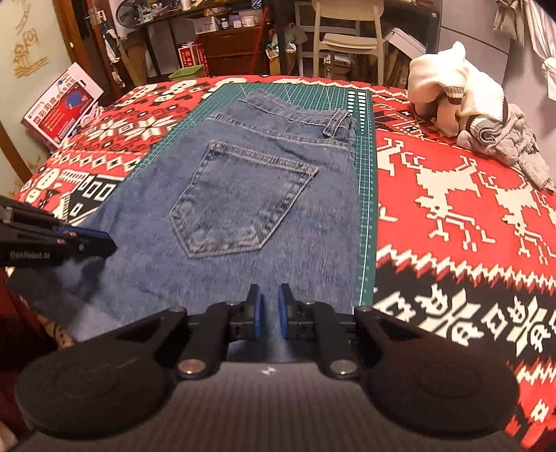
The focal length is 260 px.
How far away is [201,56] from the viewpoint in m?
1.707

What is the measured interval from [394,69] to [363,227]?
163.7 cm

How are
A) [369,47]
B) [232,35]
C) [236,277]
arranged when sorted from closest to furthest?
1. [236,277]
2. [369,47]
3. [232,35]

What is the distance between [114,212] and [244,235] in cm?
14.9

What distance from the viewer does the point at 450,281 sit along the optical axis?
0.552 ft

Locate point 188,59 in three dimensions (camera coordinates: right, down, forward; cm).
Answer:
(-65.9, -142.2, 177.5)

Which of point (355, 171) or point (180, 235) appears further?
point (355, 171)

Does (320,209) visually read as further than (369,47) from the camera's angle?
No

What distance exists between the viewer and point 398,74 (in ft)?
4.264

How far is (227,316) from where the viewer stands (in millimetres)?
89

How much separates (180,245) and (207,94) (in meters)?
0.388

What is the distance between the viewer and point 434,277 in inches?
6.84

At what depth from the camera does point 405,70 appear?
125.5 centimetres

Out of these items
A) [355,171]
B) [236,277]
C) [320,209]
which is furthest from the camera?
[355,171]

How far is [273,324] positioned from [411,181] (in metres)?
0.213

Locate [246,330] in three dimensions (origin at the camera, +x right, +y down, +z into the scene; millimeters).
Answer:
(-8, 38, 91)

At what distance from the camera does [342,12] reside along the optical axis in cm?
84.8

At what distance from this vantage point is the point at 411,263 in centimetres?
18.5

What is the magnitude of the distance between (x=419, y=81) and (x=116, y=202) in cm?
41.9

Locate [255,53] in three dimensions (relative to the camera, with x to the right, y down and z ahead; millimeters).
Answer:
(-78, -1182, 1457)

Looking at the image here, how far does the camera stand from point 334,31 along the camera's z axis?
141.0 cm

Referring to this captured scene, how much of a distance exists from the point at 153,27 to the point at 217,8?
90.5 cm

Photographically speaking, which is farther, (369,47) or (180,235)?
(369,47)
